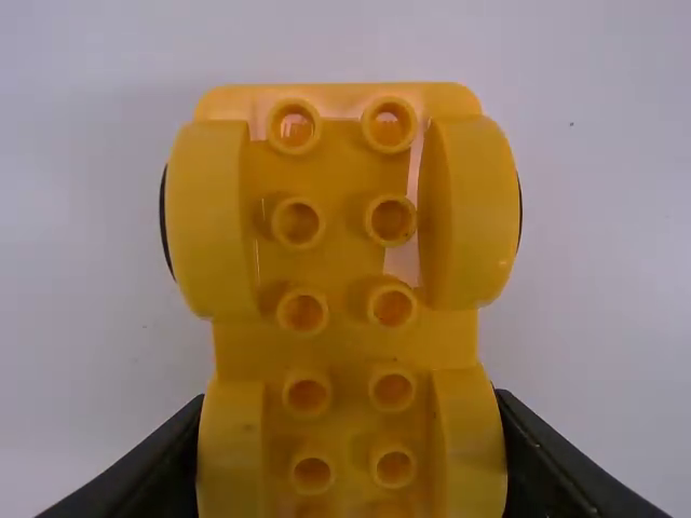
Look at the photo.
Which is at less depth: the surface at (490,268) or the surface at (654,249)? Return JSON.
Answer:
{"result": "surface at (490,268)"}
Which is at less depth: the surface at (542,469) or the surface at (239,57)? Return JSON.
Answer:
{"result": "surface at (542,469)"}
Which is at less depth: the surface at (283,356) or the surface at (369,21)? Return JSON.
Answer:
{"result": "surface at (283,356)"}
